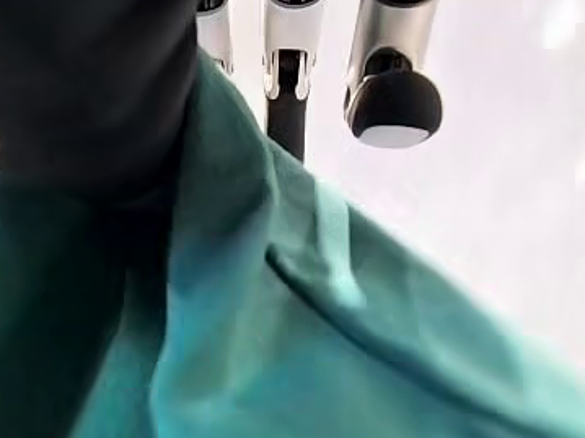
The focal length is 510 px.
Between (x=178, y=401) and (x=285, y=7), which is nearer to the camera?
(x=178, y=401)

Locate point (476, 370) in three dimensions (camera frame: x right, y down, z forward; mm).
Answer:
(38, 32, 112)

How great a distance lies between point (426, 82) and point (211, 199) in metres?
0.062

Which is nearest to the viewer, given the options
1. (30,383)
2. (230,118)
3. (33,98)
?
(33,98)

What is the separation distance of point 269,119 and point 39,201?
81mm

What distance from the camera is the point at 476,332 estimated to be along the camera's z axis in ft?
0.390

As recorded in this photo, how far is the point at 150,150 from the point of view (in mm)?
86

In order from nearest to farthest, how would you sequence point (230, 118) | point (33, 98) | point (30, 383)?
point (33, 98) → point (30, 383) → point (230, 118)

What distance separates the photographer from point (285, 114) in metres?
0.154

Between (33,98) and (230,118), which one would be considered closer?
(33,98)

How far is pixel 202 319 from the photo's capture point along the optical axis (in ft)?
0.303

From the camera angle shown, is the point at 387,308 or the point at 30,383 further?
the point at 387,308

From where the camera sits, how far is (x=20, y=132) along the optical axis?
7.0 cm

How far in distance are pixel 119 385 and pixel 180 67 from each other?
0.057 metres

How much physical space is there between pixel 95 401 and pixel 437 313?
74mm

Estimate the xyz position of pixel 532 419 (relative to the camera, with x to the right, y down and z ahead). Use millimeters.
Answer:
(47, 40, 108)

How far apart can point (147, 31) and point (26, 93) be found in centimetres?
1.7

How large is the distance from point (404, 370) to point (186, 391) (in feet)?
0.149

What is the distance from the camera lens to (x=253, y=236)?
4.01 inches

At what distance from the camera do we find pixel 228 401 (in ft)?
0.294

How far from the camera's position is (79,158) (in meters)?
0.079

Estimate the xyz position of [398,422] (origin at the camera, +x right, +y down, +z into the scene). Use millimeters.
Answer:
(20, 39, 100)

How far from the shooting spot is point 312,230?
116 mm
